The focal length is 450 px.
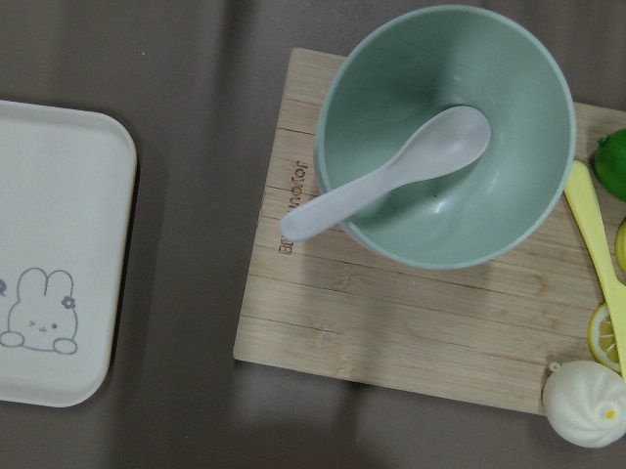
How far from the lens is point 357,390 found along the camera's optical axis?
343 millimetres

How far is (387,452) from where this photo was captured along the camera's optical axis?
34.2 centimetres

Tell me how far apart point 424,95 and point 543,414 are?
25.2 cm

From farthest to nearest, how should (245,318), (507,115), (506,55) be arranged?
(245,318)
(507,115)
(506,55)

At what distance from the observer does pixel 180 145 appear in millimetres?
347

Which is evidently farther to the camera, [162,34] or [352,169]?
[162,34]

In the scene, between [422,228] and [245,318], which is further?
[245,318]

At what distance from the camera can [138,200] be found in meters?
0.346

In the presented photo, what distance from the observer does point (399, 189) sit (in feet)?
0.924

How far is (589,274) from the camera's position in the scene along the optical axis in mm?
340

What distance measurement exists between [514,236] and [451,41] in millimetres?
112

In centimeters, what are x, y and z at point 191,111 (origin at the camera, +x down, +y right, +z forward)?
(-9.3, -9.5, 34.8)

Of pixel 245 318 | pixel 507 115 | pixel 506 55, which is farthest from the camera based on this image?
pixel 245 318

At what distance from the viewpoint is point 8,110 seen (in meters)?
0.344

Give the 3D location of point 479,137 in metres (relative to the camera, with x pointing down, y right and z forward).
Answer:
(-0.059, 0.101, 0.277)

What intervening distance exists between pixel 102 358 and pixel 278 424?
14.2 centimetres

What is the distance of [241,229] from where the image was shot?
0.346m

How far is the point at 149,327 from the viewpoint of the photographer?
1.123ft

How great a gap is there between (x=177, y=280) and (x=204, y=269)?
2.2cm

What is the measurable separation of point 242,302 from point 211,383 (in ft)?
0.213

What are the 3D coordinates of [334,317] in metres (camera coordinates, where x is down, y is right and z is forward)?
(0.062, 0.015, 0.335)

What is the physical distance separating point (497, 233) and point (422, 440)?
18.0 centimetres

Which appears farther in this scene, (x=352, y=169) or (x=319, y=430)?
(x=319, y=430)
